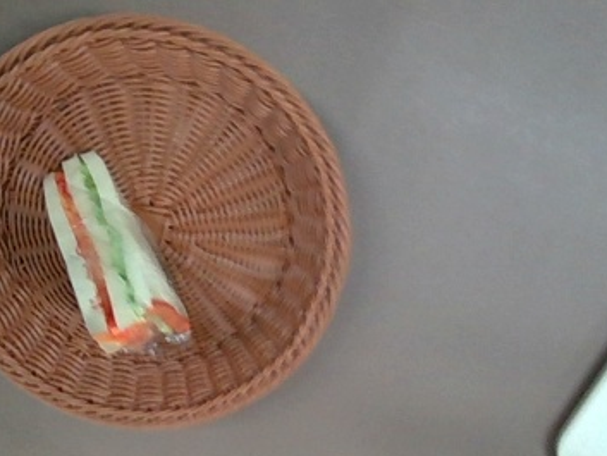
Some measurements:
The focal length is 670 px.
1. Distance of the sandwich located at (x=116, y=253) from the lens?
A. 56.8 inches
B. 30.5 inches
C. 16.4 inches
C
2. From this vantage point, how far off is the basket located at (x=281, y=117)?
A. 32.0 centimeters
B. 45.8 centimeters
B
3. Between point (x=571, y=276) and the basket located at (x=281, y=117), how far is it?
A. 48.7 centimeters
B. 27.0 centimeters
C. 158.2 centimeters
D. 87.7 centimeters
B
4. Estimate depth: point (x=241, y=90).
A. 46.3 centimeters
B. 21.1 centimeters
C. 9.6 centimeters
A
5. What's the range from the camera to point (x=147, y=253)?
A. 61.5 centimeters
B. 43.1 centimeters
B
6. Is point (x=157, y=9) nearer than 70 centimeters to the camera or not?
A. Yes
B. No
A
